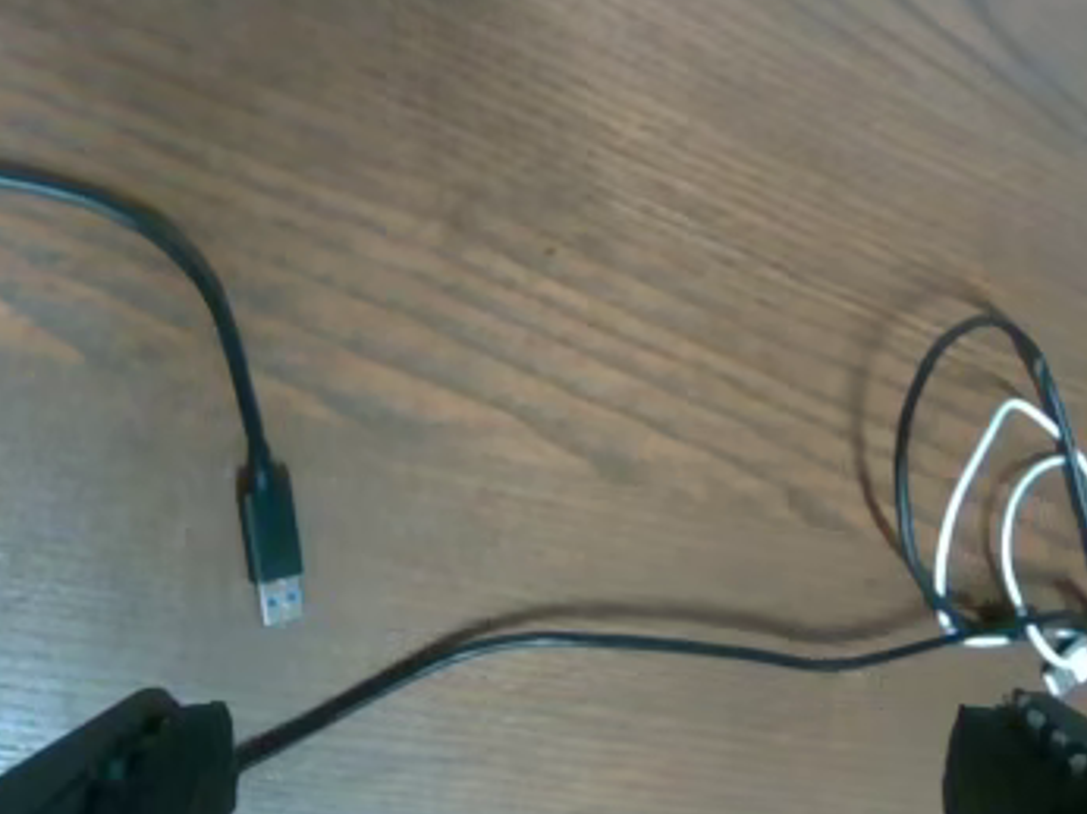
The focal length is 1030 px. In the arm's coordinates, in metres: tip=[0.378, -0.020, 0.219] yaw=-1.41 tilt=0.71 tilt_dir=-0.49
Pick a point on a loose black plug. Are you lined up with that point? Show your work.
Loose black plug: pixel (278, 548)
Where the gripper would land if lowered vertically: (227, 569)
Gap right in the picture: about 0.014 m
Gap up in the picture: about 0.006 m
Picture right, in the arm's axes = (cos(yaw), sin(yaw)) = (cos(-1.41), sin(-1.41)) = (0.160, -0.987)
Picture up, in the arm's axes = (-sin(yaw), cos(yaw)) = (0.987, 0.160)
Move = gap right * picture right + gap up * picture up = 0.014 * (0.160, -0.987) + 0.006 * (0.987, 0.160) = (0.008, -0.013) m
New position = tip + move = (0.378, -0.020) + (0.008, -0.013) = (0.386, -0.033) m
Length of the move = sqrt(0.008^2 + (-0.013)^2) = 0.015 m
Lined up (within 0.02 m)? 0.015 < 0.02, so yes
